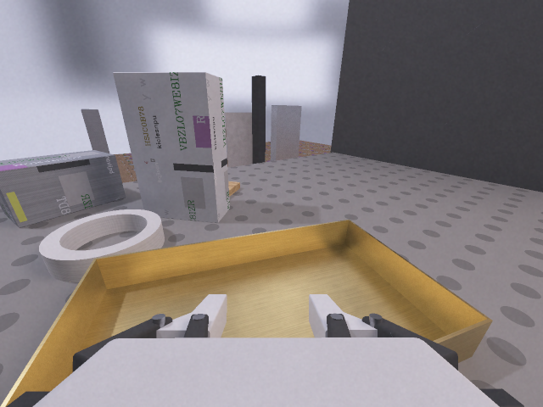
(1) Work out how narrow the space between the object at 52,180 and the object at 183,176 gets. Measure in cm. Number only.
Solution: 8
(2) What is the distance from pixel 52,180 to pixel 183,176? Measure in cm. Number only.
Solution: 18
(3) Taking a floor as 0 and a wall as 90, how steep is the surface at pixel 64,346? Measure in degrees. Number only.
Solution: 90
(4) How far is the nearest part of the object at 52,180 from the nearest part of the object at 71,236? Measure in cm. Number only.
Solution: 9
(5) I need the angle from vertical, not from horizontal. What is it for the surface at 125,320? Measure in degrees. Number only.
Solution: 90
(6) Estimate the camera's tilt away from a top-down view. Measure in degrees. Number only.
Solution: 67
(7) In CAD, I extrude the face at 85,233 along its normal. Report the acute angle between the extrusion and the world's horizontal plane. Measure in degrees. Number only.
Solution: 0
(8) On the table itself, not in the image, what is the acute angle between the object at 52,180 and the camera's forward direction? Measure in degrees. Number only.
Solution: 32
